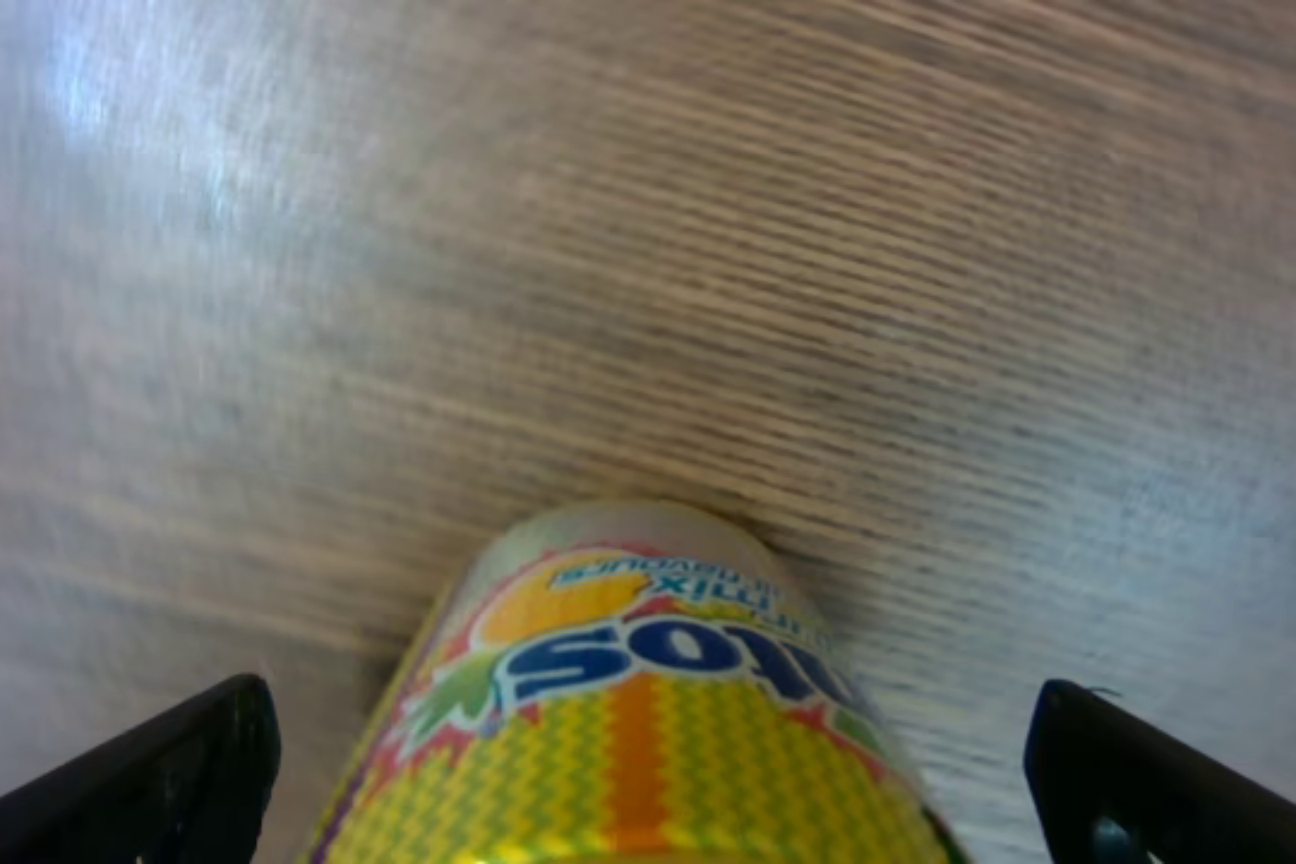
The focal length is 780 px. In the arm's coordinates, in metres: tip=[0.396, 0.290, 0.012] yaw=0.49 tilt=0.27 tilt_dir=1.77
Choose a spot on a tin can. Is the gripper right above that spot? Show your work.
Tin can: at (625, 718)
Going straight down, the gripper lands at: (640, 631)
Error right in the picture ≈ -0.004 m
Error up in the picture ≈ 0.018 m, after correcting for the viewing angle (in raw pixels, the point is below the landing spot)
Picture right, in the arm's axes = (cos(yaw), sin(yaw)) = (cos(0.49), sin(0.49)) = (0.882, 0.471)
Picture up, in the arm's axes = (-sin(yaw), cos(yaw)) = (-0.471, 0.882)
Move = error right × picture right + error up × picture up = -0.004 × (0.882, 0.471) + 0.018 × (-0.471, 0.882) = (-0.012, 0.014) m
New position = tip + move = (0.396, 0.290) + (-0.012, 0.014) = (0.384, 0.304) m
Distance to move = √((-0.012)² + 0.014²) = 0.018 m
Lined up (within 0.02 m)? 0.018 < 0.02, so yes
